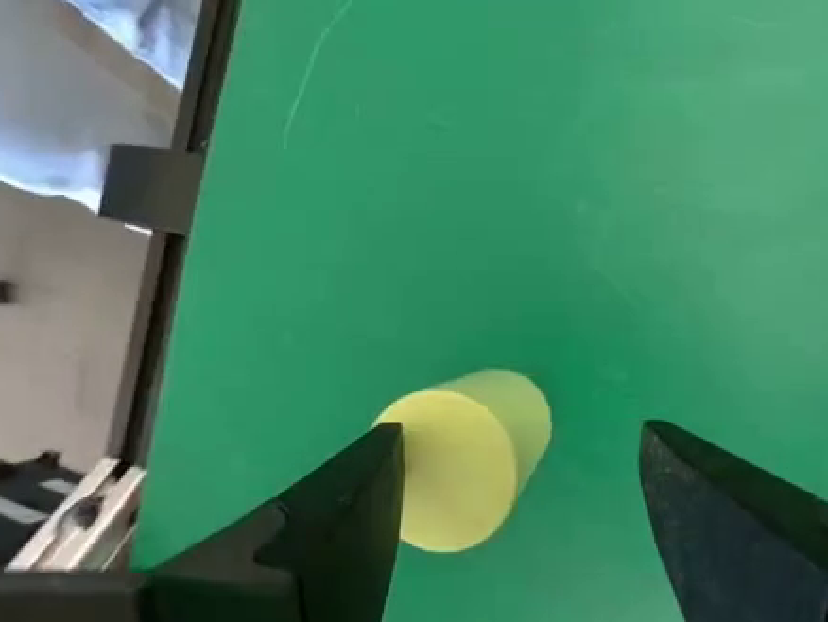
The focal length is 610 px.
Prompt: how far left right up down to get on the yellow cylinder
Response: 0.8 centimeters to the left; 0.8 centimeters up

